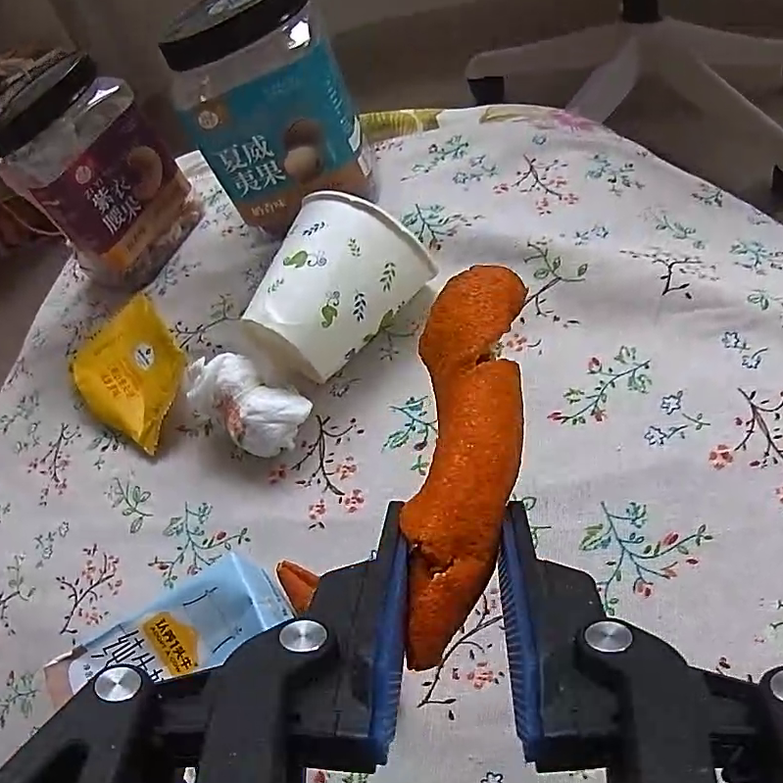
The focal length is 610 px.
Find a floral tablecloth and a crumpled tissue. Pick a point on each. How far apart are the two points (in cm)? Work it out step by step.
Floral tablecloth: pixel (706, 420), depth ≈ 24.8 cm
Crumpled tissue: pixel (255, 411), depth ≈ 27.2 cm
Difference in the image plane ≈ 20.3 cm
Depth difference = 27.2 - 24.8 = 2.4 cm
Distance = √(difference in the image plane² + depth difference²) = √(20.3² + 2.4²) = 20.4 cm
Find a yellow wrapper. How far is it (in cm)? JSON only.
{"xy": [127, 371], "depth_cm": 34.1}
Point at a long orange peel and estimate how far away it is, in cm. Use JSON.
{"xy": [470, 440], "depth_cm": 11.3}
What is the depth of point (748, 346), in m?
0.265
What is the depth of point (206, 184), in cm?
45.9
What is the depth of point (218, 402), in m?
0.280
